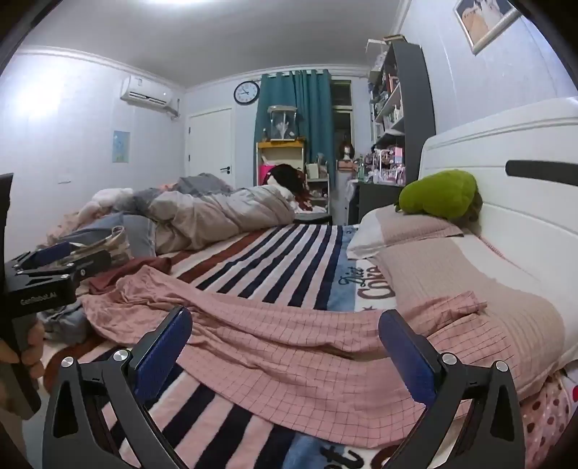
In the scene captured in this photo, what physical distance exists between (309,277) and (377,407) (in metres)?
0.477

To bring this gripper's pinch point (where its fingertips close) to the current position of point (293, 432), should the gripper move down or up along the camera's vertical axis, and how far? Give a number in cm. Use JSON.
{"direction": "down", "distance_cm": 19.6}

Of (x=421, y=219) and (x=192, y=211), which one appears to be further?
(x=192, y=211)

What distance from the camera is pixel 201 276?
0.680 meters

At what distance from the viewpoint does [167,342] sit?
0.085 metres

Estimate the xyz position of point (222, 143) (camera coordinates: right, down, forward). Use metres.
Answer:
(-0.956, -1.600, 3.136)

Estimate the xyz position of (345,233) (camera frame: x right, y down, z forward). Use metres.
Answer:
(0.334, -0.065, 1.174)

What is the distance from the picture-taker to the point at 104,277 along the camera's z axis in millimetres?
500

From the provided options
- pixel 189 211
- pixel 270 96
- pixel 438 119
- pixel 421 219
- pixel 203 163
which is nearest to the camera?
pixel 421 219

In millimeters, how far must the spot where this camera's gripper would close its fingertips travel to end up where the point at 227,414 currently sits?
229

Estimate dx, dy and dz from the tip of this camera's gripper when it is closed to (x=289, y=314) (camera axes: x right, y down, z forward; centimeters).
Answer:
(1.2, 11.5, 34.6)

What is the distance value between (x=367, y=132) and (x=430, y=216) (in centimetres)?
250.7

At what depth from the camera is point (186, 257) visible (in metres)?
0.830

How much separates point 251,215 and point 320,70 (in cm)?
276.6

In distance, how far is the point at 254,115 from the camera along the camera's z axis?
2.909m

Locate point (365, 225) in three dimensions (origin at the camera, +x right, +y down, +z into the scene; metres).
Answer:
(0.390, -0.097, 1.019)

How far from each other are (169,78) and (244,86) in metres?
1.251

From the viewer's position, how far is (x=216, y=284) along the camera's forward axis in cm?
63.3

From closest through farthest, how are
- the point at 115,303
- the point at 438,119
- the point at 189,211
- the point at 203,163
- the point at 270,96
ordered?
the point at 115,303
the point at 189,211
the point at 438,119
the point at 270,96
the point at 203,163

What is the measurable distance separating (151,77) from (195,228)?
3103mm

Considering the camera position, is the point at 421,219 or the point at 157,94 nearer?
the point at 421,219

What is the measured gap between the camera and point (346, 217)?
2818mm

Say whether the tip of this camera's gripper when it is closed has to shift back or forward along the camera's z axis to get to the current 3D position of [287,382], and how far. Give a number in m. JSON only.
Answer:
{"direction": "forward", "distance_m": 0.154}

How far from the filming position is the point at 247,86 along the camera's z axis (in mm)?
2765

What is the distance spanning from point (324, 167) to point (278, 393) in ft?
9.266

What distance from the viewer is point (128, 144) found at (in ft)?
6.998
